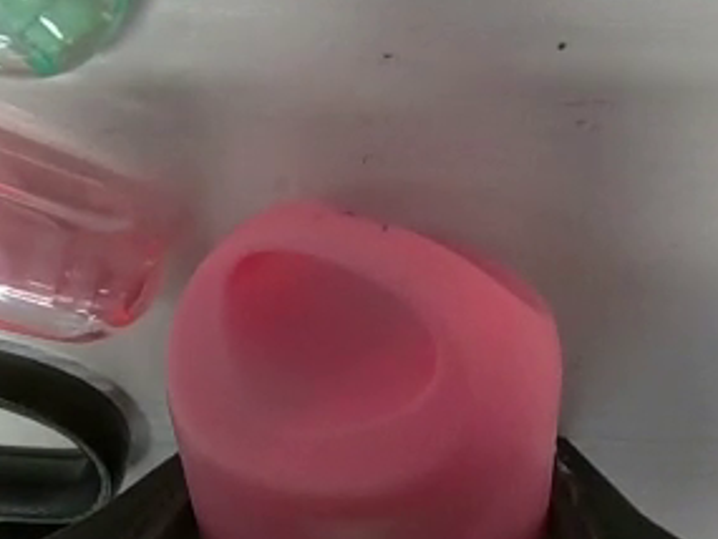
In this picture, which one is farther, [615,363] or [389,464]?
[615,363]

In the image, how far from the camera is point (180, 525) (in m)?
0.112

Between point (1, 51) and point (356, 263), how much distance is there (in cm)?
4.1

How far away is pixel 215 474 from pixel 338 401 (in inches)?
0.64

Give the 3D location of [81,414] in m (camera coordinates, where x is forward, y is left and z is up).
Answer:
(0.139, 0.038, -0.020)

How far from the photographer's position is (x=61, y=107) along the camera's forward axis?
0.367 ft

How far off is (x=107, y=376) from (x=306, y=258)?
0.044 metres

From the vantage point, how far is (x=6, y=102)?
112mm

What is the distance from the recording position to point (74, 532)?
10.2 cm

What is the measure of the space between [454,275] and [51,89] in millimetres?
48

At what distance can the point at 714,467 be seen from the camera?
14.6cm

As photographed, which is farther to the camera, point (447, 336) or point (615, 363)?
point (615, 363)

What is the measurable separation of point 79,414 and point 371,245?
5.3 cm

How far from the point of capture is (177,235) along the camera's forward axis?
0.122 meters

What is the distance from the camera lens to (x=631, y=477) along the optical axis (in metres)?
0.148

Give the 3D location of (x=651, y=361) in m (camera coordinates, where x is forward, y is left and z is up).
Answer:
(0.132, -0.040, -0.013)

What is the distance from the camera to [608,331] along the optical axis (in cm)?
12.9

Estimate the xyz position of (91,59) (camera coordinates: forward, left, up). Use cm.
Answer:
(10.7, 2.8, 2.2)

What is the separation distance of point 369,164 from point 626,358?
1.81 inches

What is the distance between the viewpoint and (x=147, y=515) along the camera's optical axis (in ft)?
0.352
